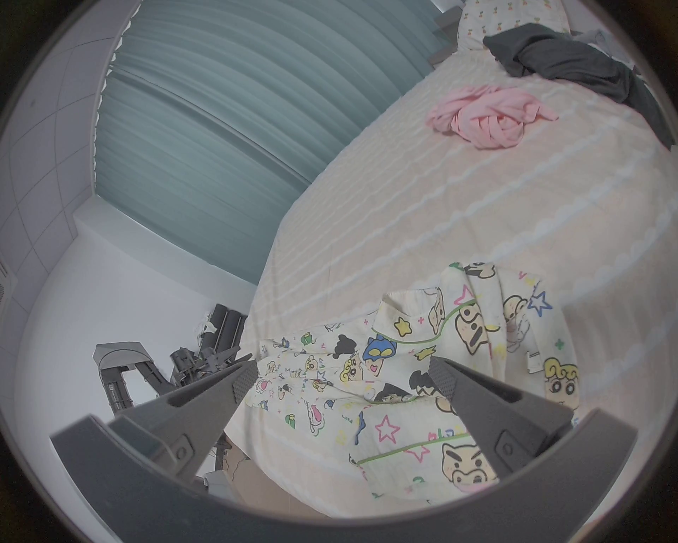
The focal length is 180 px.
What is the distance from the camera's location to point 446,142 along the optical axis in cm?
30.3

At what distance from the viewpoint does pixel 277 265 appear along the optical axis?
2.804ft

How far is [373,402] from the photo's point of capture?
0.187m

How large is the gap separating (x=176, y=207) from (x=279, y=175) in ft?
3.936

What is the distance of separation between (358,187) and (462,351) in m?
0.532

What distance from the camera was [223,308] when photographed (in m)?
1.979

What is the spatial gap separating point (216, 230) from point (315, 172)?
1.219m

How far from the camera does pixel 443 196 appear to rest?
0.848 feet

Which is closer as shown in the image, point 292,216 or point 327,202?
point 327,202

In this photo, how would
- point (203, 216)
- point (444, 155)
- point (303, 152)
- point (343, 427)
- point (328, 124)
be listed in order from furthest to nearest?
point (203, 216) > point (303, 152) > point (328, 124) > point (444, 155) > point (343, 427)

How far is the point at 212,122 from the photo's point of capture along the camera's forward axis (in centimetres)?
95.5

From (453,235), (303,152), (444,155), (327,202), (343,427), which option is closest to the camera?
(343,427)

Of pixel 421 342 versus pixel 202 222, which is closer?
pixel 421 342

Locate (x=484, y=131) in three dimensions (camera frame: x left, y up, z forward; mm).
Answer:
(-222, 213, 187)

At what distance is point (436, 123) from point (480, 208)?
252mm

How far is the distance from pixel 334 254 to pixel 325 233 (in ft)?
0.455

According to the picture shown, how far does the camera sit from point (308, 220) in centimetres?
80.6

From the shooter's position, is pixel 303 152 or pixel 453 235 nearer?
pixel 453 235

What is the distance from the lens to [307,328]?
1.301 ft

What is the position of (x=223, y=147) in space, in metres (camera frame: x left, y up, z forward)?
(0.906, 0.975, 1.122)

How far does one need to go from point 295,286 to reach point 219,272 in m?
2.067

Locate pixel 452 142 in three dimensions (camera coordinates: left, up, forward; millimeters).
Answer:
(-234, 264, 288)

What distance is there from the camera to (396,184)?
0.383 m
